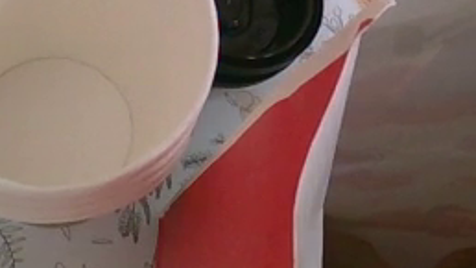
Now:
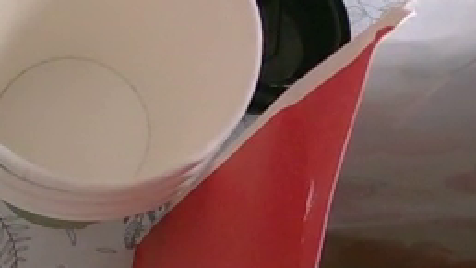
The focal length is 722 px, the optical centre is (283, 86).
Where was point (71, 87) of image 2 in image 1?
[41, 86]
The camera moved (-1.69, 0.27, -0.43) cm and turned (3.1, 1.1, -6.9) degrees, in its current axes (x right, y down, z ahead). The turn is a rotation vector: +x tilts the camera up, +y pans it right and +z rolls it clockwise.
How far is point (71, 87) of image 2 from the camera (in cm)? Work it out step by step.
Same point in image 1: (41, 86)
Lens distortion: small
Without the rotation = (41, 86) rotated by (-3.1, -1.1, 6.9) degrees = (25, 95)
Shift in x = 25 - 71 = -46 px
Pixels from centre = 25 - 283 = -258 px
Depth = (focal length * move right - pixels from centre * move ahead) / shift = (722 * (-1.69) - (-258) * (-0.43)) / (-46) = (-1220.18 - 110.94) / (-46) = -1331.12 / (-46) = 28.9 cm
